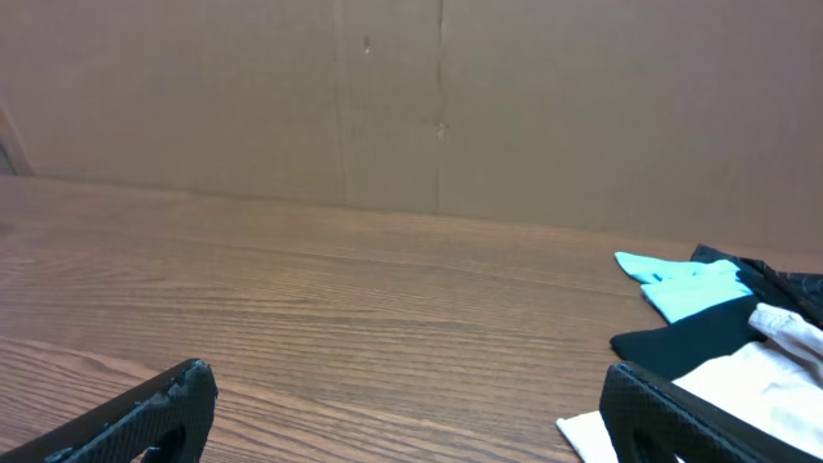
Give the distance from the end effector fingertips to the fabric at (759, 383). [m]
0.347

Left or right: where is the black cloth at (670, 349) relative to the jaws?
right

How far must you still advance to be level with the black cloth at (670, 349), in m?
0.212

